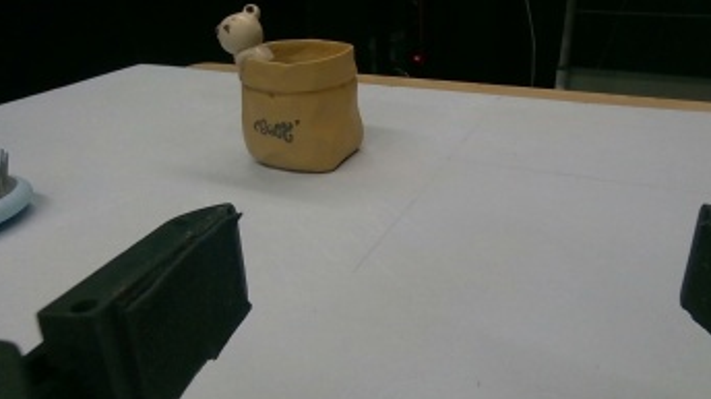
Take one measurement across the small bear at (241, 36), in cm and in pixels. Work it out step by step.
Physical size ~ 2.5 cm
Edge pixels: (221, 42), (261, 31)
Apparent size = sqrt((261 - 221)**2 + (42 - 31)**2) = 41 px
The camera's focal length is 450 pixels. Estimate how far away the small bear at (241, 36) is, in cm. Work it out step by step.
Depth = focal length * physical size / apparent size = 450 * 2.5 / 41 = 27.4 cm
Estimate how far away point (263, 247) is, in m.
0.242
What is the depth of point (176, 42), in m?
1.419
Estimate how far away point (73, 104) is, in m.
0.470
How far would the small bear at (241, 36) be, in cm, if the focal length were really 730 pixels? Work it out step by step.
Depth = focal length * physical size / apparent size = 730 * 2.5 / 41 = 44.5 cm
